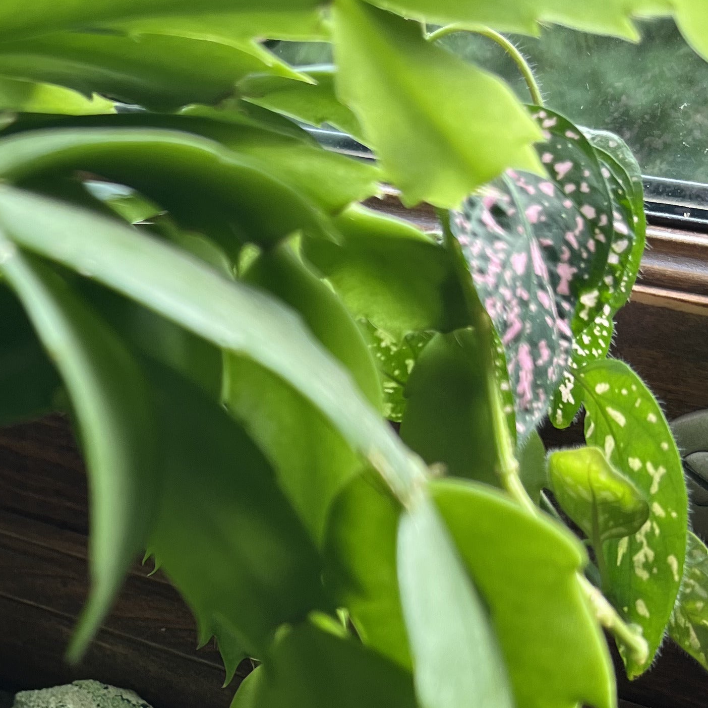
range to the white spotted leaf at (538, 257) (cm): 29
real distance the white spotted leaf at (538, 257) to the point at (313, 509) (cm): 5
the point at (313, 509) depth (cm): 27
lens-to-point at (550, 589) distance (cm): 25
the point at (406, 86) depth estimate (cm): 25
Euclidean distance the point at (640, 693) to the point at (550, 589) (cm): 15
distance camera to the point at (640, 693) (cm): 38
